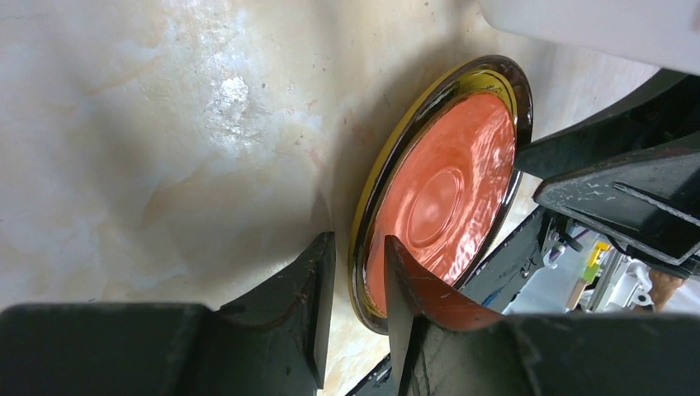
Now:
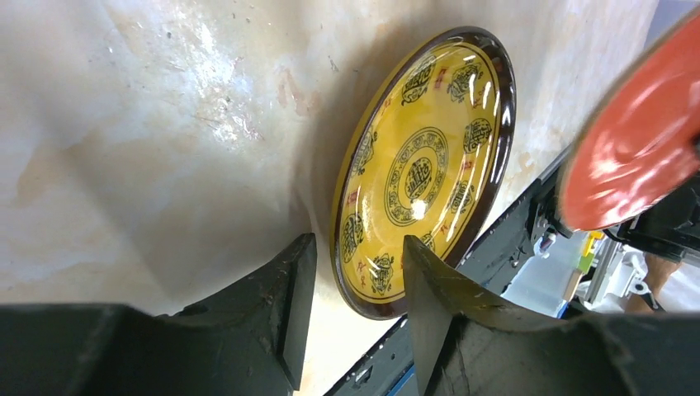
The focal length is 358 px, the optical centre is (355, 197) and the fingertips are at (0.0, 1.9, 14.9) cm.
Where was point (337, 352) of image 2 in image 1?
[364, 352]
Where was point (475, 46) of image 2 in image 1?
[499, 74]
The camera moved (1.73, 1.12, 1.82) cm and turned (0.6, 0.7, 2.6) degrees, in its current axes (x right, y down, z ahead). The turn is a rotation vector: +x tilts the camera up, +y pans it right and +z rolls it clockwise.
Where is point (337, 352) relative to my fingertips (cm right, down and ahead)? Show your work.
Same point in image 1: (364, 352)
Lens distortion: small
Corrected for the turn = (364, 352) rotated by (-0.6, -0.7, -2.6) degrees = (367, 356)
Disparity in x = 367 - 337 = 30 px
Pixels from centre = 367 - 355 = 12 px
Depth = (focal length * move right - pixels from centre * move ahead) / disparity = (358 * 1.73 - 12 * 1.82) / 30 = (619.34 - 21.84) / 30 = 597.5 / 30 = 19.9 cm
Right of the camera = (x - centre x) * depth / focal length = (337 - 355) * 19.9 / 358 = -1.0 cm
Down from the camera = (y - centre y) * depth / focal length = (352 - 197) * 19.9 / 358 = 8.6 cm
From the fingertips = (right, down, depth) - fingertips = (-1.0, 8.6, 19.9) - (0.0, 1.9, 14.9) = (-1.0, 6.7, 5.0) cm
If I closed now, would that point be between the fingertips? no
